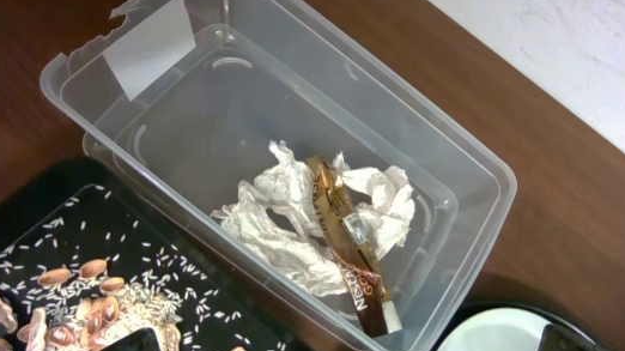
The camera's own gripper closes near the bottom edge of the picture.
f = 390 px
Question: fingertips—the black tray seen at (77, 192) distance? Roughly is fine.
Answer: about 33 cm

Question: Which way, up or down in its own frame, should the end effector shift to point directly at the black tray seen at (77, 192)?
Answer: down

